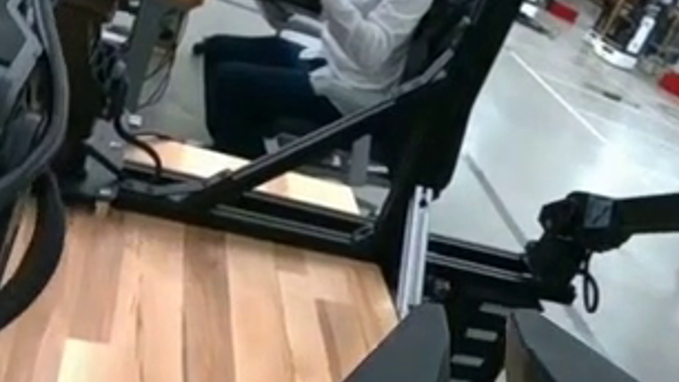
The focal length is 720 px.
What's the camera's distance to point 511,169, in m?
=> 3.737 m
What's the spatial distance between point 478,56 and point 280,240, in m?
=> 0.293 m
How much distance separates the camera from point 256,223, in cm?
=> 79.5 cm
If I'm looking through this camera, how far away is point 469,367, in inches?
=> 36.7 in
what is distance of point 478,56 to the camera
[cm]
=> 73.7 cm
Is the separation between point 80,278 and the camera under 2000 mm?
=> yes
